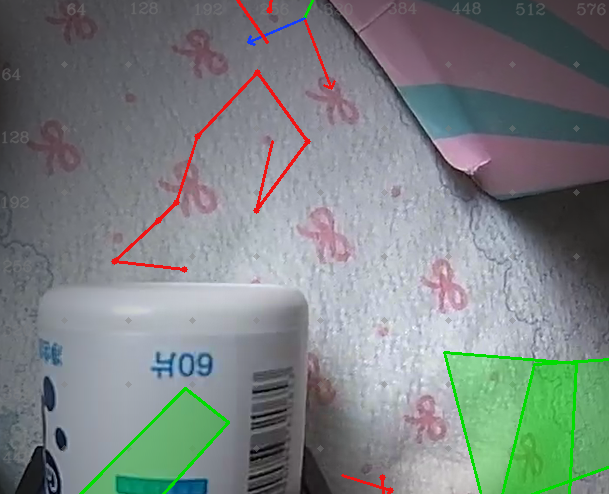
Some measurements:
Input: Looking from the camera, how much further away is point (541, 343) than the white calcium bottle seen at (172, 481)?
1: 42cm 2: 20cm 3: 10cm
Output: 3: 10cm
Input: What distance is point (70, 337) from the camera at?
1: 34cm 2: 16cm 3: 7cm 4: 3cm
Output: 3: 7cm
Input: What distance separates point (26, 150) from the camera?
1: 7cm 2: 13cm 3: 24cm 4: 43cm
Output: 2: 13cm
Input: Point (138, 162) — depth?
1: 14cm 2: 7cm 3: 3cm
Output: 1: 14cm
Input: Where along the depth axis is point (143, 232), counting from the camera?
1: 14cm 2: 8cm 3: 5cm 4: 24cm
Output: 1: 14cm
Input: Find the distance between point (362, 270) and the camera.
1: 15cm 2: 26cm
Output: 1: 15cm
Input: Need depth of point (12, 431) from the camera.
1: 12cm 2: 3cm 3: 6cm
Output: 1: 12cm
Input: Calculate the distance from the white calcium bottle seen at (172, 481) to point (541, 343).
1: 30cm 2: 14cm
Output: 2: 14cm
